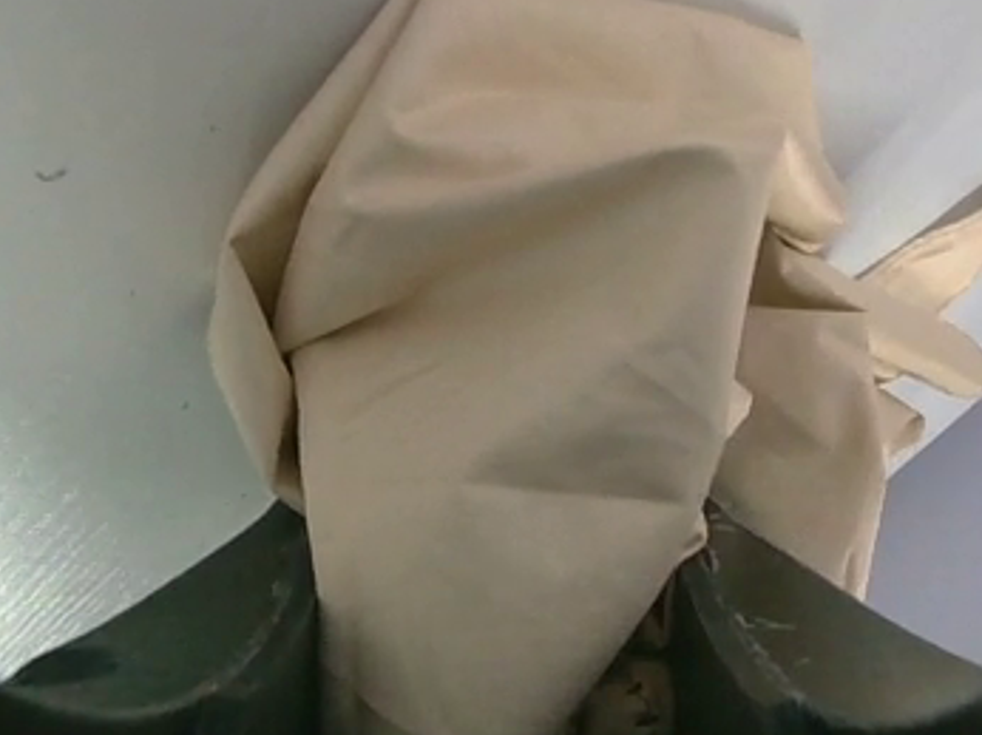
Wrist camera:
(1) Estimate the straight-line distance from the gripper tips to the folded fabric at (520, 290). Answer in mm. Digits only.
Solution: 46
